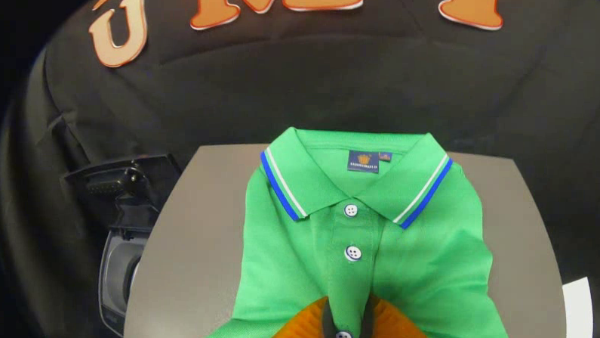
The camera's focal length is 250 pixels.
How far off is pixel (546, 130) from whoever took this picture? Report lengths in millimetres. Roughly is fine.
485 mm
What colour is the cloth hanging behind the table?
Black.
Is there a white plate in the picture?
No, there is no white plate in view.
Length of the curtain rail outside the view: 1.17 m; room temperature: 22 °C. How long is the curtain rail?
The curtain rail is 1.17 m long.
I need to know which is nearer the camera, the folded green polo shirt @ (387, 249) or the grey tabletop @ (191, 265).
The folded green polo shirt
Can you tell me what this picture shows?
A green polo shirt with blue and white collar stripes lies on a grey surface in front of a black cloth with orange letters, with orange gripper fingers at the bottom edge.
